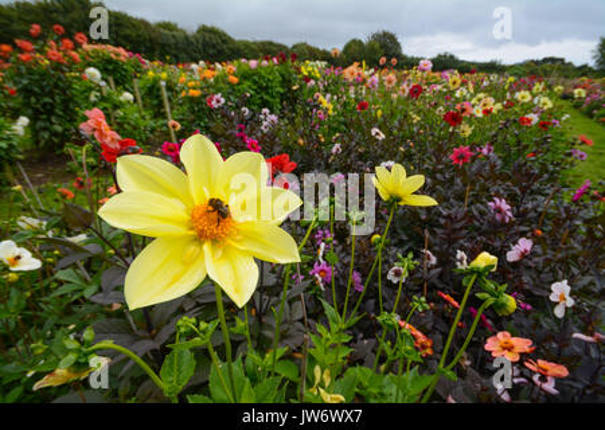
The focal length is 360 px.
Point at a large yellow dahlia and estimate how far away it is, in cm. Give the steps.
Location: (200, 221)
Edges: (109, 223), (300, 202)
Size in pixels = √((300 − 109)² + (223 − 202)²) = 192 px
Physical size ≈ 10.2 cm
Distance = focal length × physical size / size in pixels = 360 × 10.2 / 192 = 19.1 cm
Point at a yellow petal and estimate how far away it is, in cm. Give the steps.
Location: (147, 214)
Edges: (101, 207), (190, 219)
Size in pixels = √((190 − 101)² + (219 − 207)²) = 90 px
Physical size ≈ 4.4 cm
Distance = focal length × physical size / size in pixels = 360 × 4.4 / 90 = 17.6 cm
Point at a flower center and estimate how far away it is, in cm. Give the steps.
Location: (213, 221)
Edges: (191, 211), (231, 229)
Size in pixels = √((231 − 191)² + (229 − 211)²) = 44 px
Physical size ≈ 2.3 cm
Distance = focal length × physical size / size in pixels = 360 × 2.3 / 44 = 18.8 cm
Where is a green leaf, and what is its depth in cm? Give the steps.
Location: (178, 371)
Edges: (168, 395), (186, 350)
Size in pixels = √((186 − 168)² + (395 − 350)²) = 48 px
Physical size ≈ 3.0 cm
Distance = focal length × physical size / size in pixels = 360 × 3.0 / 48 = 22.5 cm
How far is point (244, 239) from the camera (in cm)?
19.7
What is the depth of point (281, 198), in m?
0.199
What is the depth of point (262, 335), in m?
0.346
